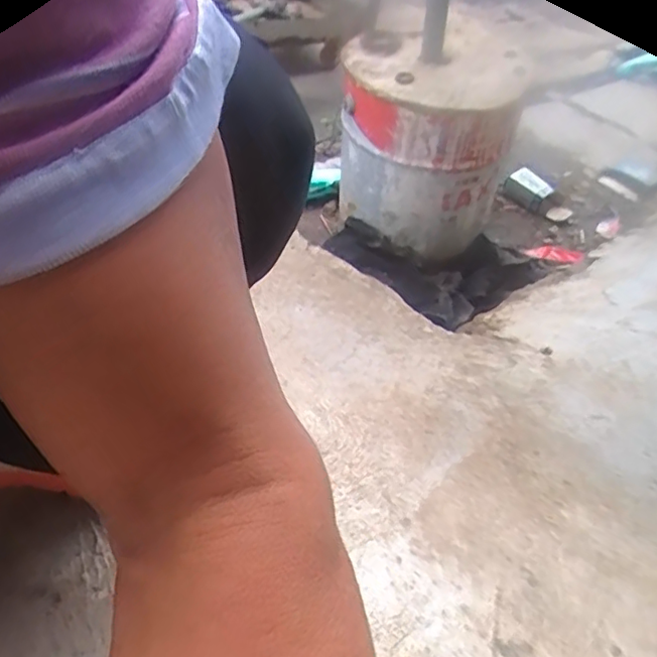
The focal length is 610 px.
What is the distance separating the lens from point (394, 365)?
2.370ft

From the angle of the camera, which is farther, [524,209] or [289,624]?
[524,209]

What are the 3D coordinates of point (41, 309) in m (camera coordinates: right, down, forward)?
(-0.076, -0.005, 0.161)

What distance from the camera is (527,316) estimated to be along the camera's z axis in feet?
2.889

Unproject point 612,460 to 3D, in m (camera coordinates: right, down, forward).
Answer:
(0.276, 0.128, 0.593)

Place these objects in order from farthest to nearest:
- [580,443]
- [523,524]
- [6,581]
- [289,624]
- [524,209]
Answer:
1. [524,209]
2. [580,443]
3. [523,524]
4. [6,581]
5. [289,624]

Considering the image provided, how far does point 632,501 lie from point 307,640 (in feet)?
1.597

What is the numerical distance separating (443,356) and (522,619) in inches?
12.57

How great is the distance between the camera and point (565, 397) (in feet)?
2.184

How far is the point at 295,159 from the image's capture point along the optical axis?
11.81 inches

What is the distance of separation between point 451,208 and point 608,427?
53.2cm

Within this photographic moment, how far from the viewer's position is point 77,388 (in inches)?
6.65

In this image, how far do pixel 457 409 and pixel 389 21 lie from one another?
795mm

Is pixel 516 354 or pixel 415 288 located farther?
pixel 415 288

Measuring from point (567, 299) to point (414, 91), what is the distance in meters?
0.411

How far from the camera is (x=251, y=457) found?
188mm

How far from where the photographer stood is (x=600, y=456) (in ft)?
1.956

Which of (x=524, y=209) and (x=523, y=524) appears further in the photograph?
(x=524, y=209)

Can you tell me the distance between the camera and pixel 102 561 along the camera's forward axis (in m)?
0.488

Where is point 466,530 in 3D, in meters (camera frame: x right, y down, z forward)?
(0.117, 0.173, 0.521)

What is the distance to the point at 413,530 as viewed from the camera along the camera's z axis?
51.7 centimetres

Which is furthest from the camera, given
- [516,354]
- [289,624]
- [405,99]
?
[405,99]

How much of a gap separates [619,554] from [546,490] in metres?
0.077
